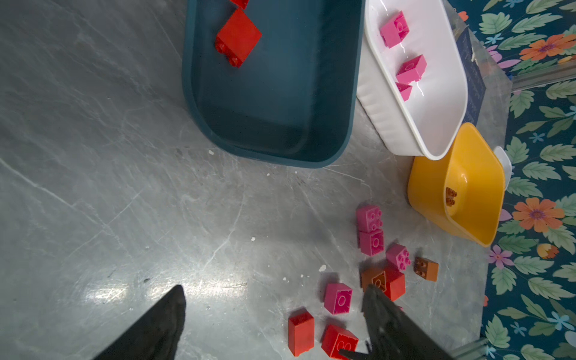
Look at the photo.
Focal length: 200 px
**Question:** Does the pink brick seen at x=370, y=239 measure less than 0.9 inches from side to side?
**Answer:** no

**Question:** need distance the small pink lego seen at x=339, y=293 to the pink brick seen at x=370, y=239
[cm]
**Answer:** 8.5 centimetres

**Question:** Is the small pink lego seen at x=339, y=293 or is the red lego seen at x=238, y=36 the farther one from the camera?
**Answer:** the small pink lego

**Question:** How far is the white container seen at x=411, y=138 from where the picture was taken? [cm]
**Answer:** 28.1 centimetres

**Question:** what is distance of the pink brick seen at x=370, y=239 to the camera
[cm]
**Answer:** 29.7 centimetres

